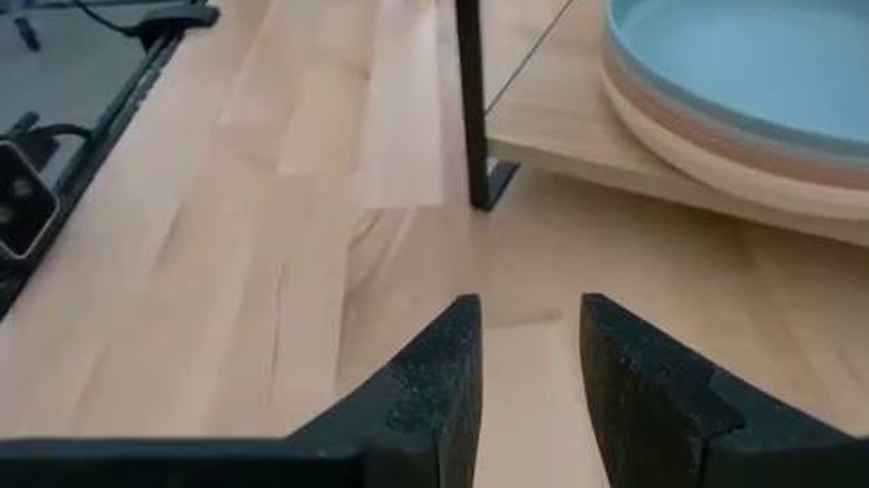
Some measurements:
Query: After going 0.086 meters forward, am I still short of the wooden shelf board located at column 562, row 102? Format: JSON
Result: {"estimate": true}
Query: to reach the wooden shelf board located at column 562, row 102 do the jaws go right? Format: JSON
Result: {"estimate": true}
